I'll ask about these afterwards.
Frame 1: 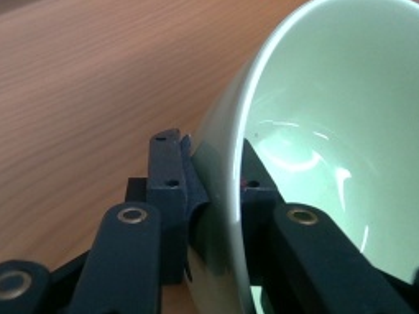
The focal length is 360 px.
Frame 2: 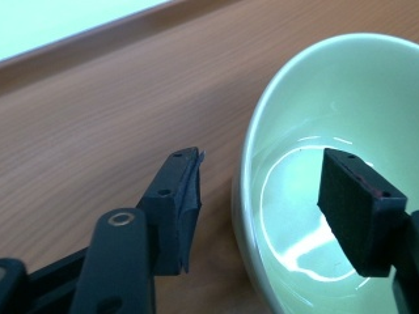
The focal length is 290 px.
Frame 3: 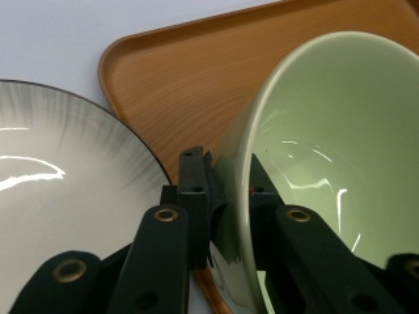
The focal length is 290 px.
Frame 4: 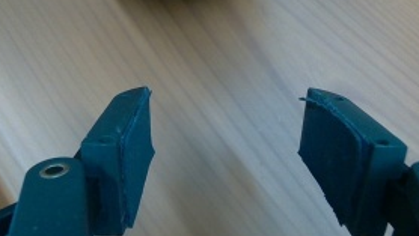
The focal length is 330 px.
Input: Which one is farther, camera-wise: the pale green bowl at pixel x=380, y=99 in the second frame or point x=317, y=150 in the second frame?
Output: Point x=317, y=150 in the second frame
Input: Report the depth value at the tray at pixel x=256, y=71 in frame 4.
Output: 0.150 m
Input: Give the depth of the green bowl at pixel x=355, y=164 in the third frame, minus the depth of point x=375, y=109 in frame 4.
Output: 0.031 m
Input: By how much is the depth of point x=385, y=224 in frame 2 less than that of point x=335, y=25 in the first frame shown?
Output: 0.056 m
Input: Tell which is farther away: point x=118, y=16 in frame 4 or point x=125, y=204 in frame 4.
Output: Point x=118, y=16 in frame 4
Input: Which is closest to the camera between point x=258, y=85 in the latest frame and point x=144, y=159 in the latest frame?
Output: Point x=144, y=159 in the latest frame
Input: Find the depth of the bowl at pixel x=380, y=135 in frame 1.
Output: 0.176 m
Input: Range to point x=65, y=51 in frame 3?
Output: 0.190 m
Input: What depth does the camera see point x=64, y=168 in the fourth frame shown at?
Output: 0.068 m
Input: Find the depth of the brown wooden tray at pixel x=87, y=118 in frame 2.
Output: 0.136 m
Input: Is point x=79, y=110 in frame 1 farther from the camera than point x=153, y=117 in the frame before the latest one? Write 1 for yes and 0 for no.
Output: 0
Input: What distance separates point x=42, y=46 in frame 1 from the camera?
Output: 0.140 m
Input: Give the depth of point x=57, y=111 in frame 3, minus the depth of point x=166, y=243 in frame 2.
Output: 0.083 m
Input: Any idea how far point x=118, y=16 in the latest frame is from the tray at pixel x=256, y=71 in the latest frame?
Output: 0.070 m
